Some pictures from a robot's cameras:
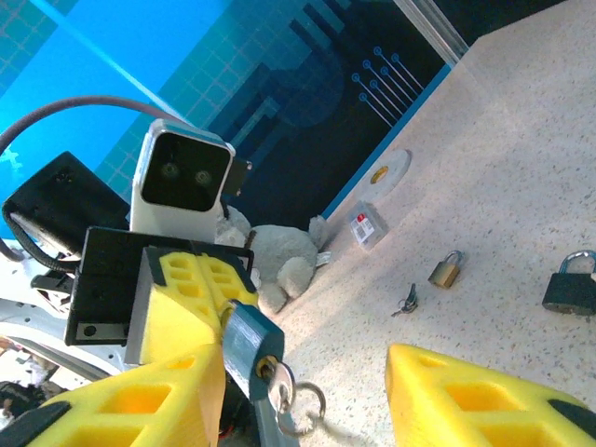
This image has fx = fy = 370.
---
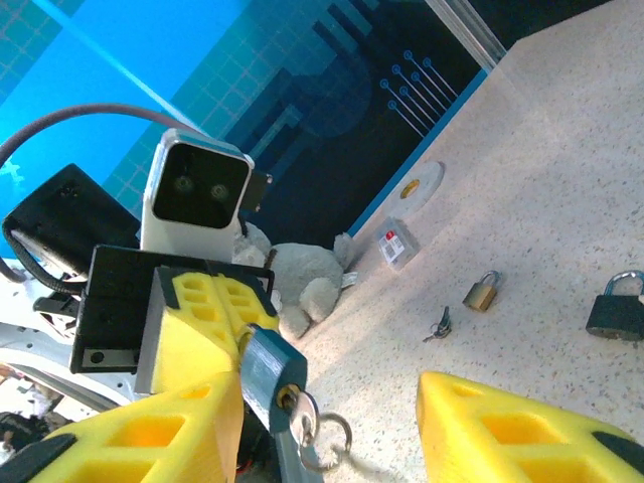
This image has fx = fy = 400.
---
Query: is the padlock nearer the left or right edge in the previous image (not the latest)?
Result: Right
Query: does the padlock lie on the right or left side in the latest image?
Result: Right
